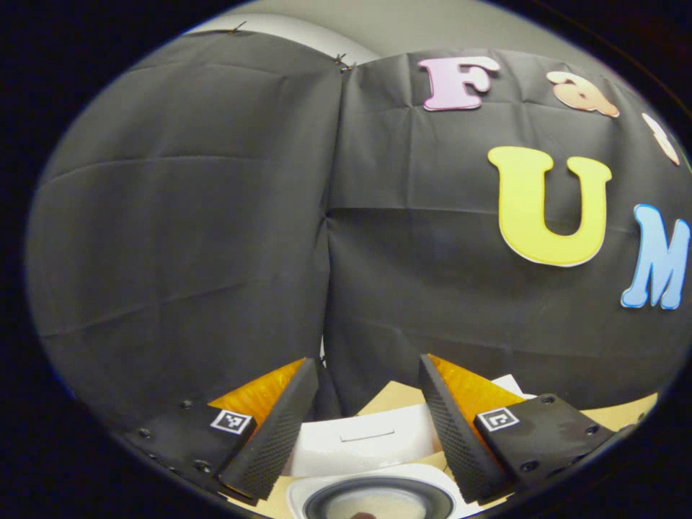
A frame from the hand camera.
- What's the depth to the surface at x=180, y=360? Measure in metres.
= 0.454
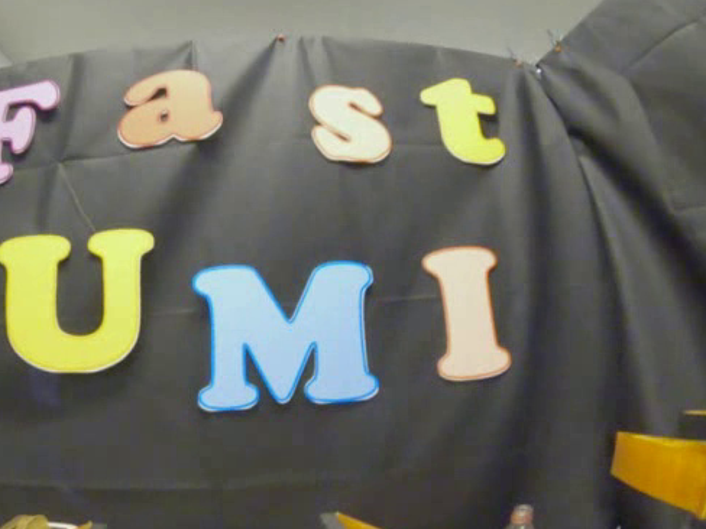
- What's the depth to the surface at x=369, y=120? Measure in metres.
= 1.061
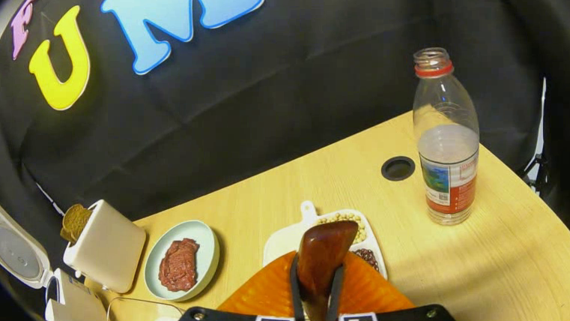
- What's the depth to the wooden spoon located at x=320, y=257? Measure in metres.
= 0.101
